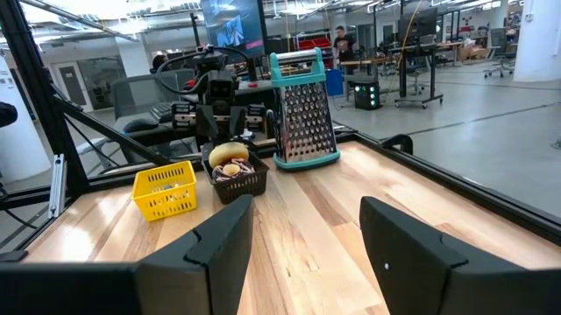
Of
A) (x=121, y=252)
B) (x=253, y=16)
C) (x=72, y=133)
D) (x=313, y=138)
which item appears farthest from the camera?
(x=253, y=16)

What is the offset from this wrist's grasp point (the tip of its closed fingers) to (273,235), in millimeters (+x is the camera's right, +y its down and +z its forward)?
(-21, 96, 318)

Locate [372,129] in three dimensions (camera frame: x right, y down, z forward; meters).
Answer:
(1.273, -0.414, 3.975)

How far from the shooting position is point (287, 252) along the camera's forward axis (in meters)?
0.388

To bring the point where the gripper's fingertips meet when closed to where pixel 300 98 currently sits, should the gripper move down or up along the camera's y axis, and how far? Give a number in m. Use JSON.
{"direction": "up", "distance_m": 0.149}

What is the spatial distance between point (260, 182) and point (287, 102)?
0.612ft

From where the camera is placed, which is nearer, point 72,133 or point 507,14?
point 72,133

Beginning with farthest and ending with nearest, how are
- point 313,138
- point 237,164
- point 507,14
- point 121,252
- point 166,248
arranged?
1. point 507,14
2. point 313,138
3. point 237,164
4. point 121,252
5. point 166,248

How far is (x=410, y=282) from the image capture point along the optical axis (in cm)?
7.2

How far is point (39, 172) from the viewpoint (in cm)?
371.9

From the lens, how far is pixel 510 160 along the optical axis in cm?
254.5

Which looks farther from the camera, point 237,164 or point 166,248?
point 237,164

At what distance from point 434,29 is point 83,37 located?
5.378m

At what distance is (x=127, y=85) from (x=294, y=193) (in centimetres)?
181.6

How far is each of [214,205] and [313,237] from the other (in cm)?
22.2

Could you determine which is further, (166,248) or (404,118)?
(404,118)

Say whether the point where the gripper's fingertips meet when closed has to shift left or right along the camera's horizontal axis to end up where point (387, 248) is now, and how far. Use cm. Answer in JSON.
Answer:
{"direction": "right", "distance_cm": 2.0}

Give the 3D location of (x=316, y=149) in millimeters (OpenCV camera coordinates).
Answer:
(81, -22, 654)

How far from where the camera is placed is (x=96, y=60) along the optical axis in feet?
14.639

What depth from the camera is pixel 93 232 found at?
508mm

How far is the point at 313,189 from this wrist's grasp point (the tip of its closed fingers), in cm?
45.1

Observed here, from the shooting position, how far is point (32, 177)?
3.639m

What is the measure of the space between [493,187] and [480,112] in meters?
2.353

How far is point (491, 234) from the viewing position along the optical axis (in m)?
0.365

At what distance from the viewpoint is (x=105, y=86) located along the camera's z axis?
15.176 feet

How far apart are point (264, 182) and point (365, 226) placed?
1.505 feet

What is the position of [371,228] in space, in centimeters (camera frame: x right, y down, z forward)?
(3.0, 2.3, 9.4)
